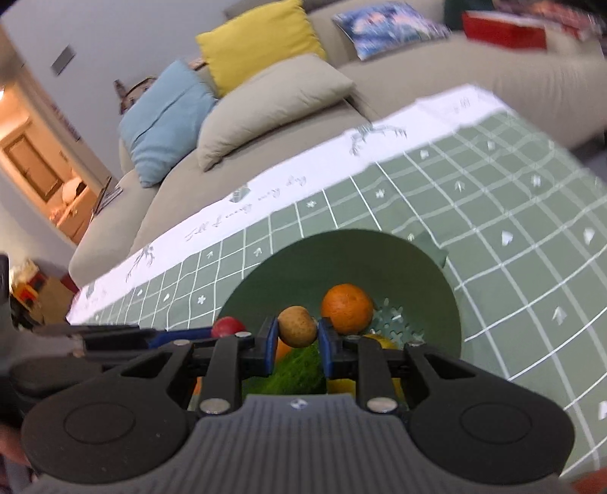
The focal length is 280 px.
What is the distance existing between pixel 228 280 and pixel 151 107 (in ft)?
3.183

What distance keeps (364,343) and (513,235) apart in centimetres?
24.2

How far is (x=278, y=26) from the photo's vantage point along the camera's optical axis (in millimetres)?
790

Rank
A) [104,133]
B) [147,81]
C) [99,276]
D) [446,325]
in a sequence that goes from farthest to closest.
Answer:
[104,133] > [147,81] > [99,276] > [446,325]

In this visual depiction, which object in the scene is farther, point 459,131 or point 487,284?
point 459,131

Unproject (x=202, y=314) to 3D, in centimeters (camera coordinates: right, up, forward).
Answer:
(-13.6, -8.0, 37.4)

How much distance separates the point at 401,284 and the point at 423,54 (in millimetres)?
779

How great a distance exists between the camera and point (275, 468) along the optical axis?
3.7 centimetres

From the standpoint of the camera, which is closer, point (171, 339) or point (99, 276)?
point (171, 339)

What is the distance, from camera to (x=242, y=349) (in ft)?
0.327

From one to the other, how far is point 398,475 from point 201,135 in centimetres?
85.3

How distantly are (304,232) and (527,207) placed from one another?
0.286 m

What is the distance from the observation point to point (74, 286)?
171.0 centimetres

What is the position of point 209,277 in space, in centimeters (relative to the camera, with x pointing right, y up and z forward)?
(-13.8, -3.1, 41.9)

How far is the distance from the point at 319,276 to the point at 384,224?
117 millimetres

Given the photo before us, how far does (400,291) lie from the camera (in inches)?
9.01

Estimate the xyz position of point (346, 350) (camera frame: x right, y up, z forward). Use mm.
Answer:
(18, -36, 104)

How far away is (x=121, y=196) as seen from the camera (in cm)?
91.1

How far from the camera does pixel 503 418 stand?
4.3cm

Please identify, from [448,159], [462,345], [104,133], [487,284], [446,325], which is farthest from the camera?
[104,133]

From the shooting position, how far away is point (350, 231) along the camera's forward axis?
0.757 ft

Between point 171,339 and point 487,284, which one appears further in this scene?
point 487,284

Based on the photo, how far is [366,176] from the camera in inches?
15.75
